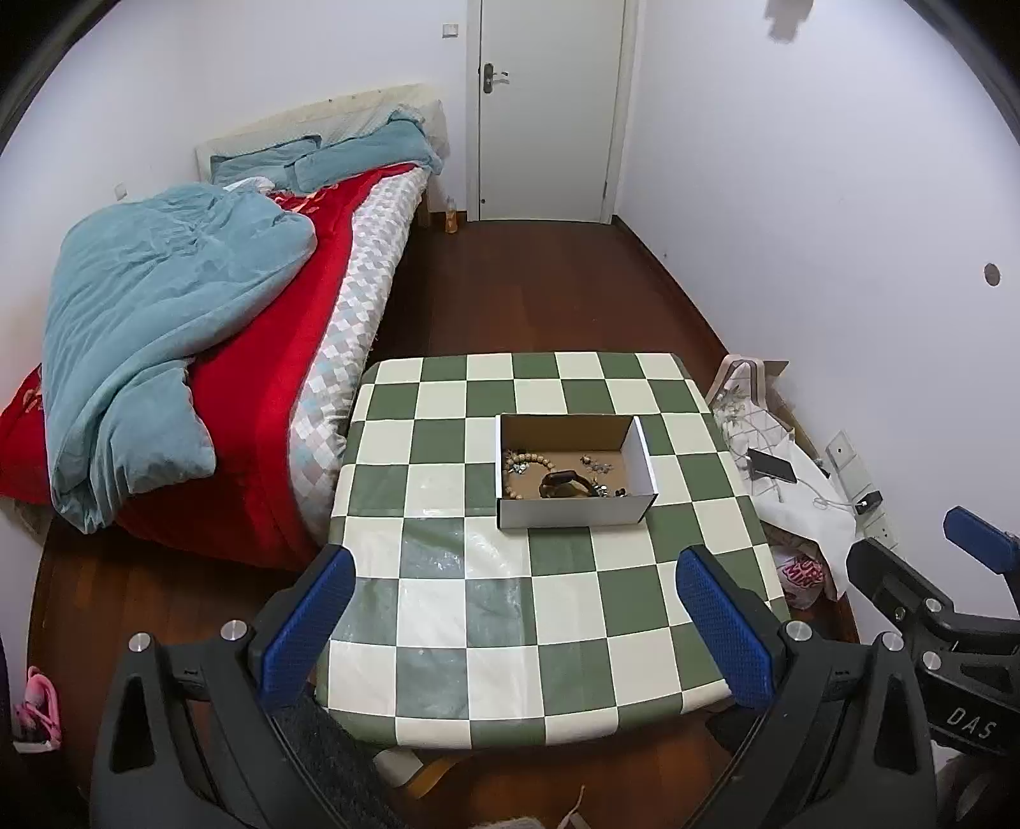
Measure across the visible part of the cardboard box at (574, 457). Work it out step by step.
True span ~ 13.3 cm
Endpoints: (573, 414), (577, 526)
Apparent span = sqrt((577 - 573)**2 + (526 - 414)**2) = 112 px
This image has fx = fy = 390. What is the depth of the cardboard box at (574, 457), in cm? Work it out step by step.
Distance = focal length * true span / apparent span = 390 * 13.3 / 112 = 46.3 cm
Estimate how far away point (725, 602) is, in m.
0.079
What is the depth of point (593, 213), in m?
2.104
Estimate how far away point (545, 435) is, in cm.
48.1
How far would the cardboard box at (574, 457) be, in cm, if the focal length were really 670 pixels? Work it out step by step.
Distance = focal length * true span / apparent span = 670 * 13.3 / 112 = 79.6 cm
